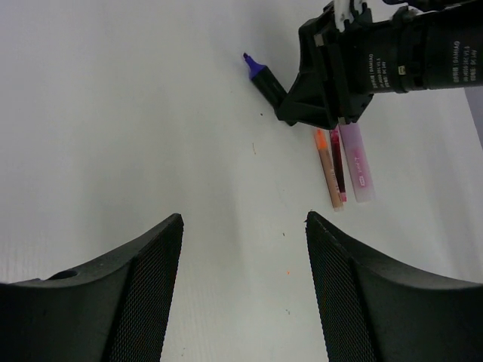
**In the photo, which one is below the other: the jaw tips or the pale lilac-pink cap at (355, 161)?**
the jaw tips

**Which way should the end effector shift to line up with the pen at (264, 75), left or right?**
right

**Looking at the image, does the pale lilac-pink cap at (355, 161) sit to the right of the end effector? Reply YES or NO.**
YES

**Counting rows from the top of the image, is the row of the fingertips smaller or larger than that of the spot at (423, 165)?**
larger

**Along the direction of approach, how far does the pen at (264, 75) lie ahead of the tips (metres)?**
approx. 0.227 metres

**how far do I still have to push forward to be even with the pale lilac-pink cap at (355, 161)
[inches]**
approx. 7.4 inches

